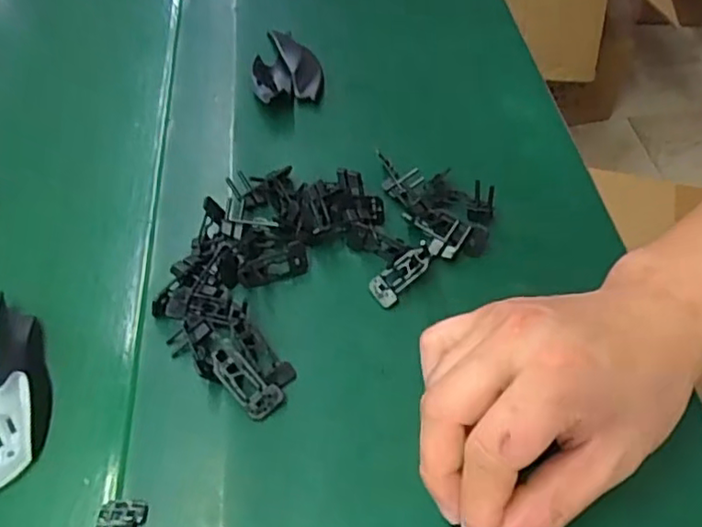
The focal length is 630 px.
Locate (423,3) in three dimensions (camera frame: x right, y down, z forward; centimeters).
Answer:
(6.5, -23.6, 57.0)

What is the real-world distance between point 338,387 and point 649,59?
1.50 metres

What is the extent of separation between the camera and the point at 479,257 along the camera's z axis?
1.294ft

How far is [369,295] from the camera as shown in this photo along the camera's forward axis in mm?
378

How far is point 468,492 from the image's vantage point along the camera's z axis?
260 mm

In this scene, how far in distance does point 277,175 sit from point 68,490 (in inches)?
8.63

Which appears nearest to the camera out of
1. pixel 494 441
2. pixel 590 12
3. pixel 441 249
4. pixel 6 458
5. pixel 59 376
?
pixel 494 441

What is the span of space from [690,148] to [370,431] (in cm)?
139.6

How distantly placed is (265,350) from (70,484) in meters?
0.12

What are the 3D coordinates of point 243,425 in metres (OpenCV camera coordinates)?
(-0.055, 0.083, 0.327)

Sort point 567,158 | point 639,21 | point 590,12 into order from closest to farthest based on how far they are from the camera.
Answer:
1. point 567,158
2. point 590,12
3. point 639,21

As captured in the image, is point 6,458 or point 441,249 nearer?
point 6,458

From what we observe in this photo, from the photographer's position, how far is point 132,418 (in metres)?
0.34

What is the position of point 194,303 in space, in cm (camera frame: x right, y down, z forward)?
(-8.7, 2.2, 35.4)

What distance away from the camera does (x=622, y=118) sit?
145.1 centimetres

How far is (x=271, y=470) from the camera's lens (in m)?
0.31

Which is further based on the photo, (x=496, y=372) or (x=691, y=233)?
(x=691, y=233)

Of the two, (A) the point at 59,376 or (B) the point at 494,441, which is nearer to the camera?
(B) the point at 494,441

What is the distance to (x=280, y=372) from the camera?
34.2cm

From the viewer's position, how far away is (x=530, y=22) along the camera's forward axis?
1.16 metres

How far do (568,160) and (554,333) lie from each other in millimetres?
216

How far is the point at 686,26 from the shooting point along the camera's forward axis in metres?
1.57

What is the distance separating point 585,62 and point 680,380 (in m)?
1.05
